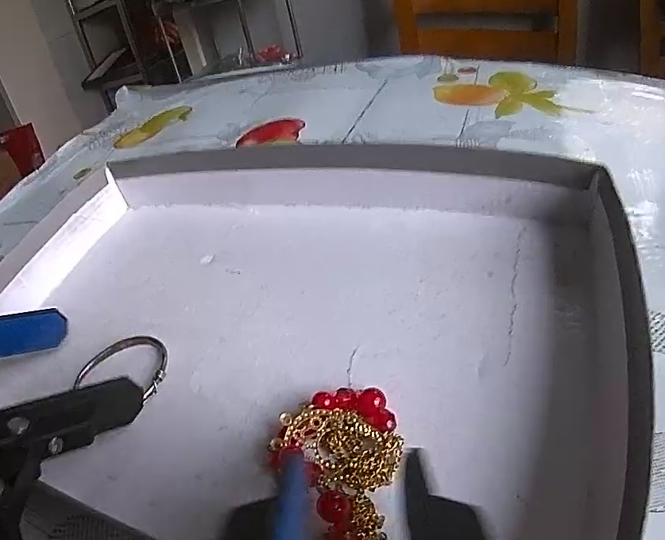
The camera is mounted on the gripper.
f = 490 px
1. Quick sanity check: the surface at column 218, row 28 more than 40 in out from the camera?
Yes.
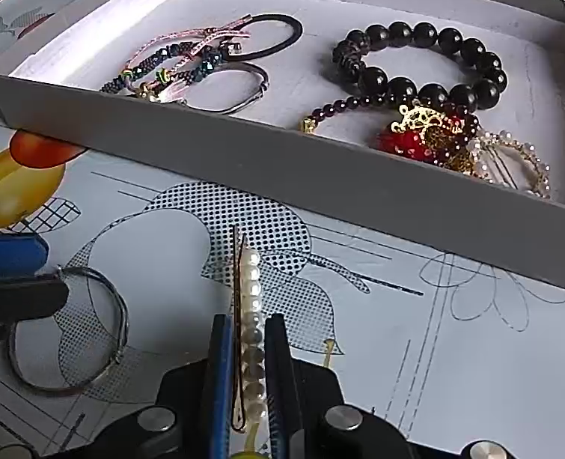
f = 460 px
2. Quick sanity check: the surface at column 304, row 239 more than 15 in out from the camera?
No.
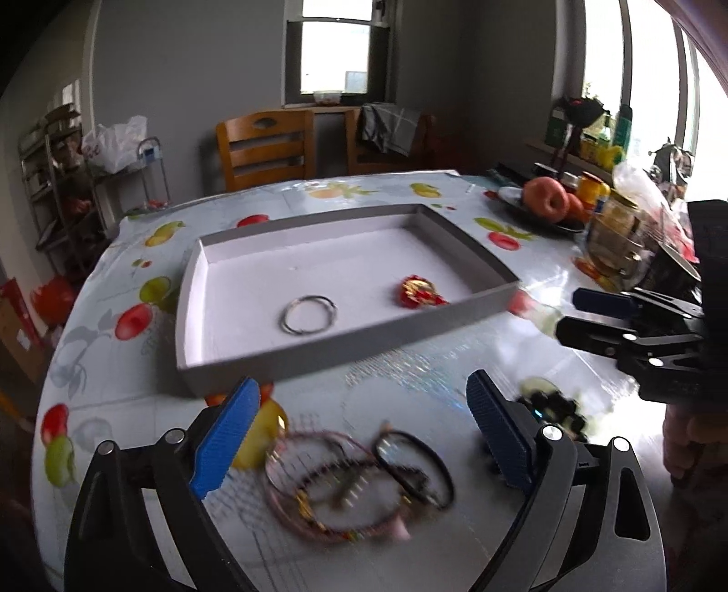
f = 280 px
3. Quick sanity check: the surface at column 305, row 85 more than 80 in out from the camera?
No.
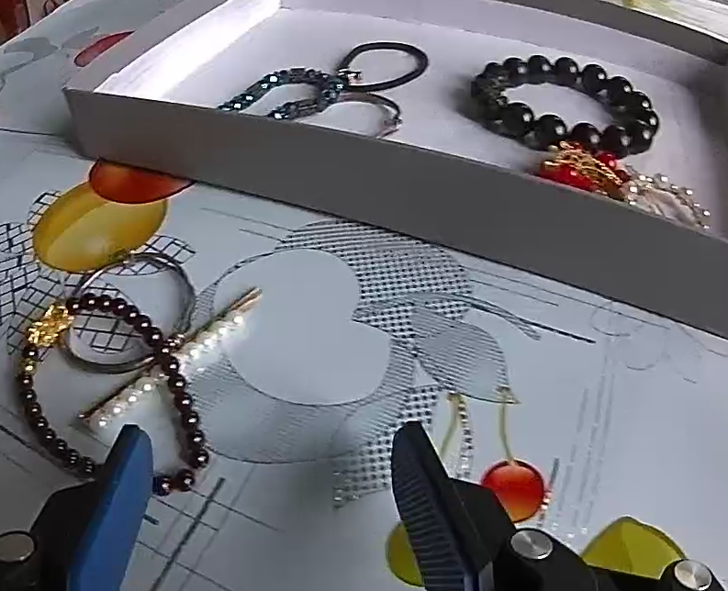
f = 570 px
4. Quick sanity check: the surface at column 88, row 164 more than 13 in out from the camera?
No.
